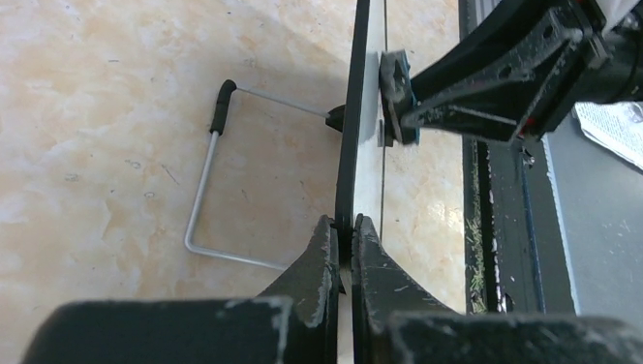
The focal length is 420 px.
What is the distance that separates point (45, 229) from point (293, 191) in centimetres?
17.0

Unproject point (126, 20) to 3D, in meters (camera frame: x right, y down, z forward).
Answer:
(-0.160, -0.133, 0.349)

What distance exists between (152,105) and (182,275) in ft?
0.439

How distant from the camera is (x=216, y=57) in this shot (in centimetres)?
37.7

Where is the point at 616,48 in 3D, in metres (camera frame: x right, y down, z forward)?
(0.172, -0.078, 0.229)

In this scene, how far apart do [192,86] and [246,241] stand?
0.139m

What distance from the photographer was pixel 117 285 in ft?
0.849

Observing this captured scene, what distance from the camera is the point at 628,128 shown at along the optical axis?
0.785m

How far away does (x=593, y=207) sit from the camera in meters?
0.579

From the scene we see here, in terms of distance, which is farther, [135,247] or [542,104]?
[135,247]

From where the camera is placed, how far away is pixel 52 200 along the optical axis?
0.263m

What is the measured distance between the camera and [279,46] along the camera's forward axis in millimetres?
423

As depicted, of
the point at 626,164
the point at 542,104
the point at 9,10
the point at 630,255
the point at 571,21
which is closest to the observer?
the point at 571,21

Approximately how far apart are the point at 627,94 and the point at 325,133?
0.240m

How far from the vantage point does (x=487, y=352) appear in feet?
0.101

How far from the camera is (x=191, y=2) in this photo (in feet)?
1.292

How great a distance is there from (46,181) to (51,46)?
0.109 metres

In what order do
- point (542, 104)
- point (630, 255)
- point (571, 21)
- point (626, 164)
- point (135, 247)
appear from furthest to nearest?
point (626, 164), point (630, 255), point (135, 247), point (542, 104), point (571, 21)

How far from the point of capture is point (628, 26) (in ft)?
0.753

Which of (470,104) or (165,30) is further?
(165,30)

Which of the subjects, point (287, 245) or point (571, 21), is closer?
point (571, 21)

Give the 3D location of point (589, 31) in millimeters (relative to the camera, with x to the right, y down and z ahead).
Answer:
(137, -77, 202)

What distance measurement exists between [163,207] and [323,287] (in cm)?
23.4
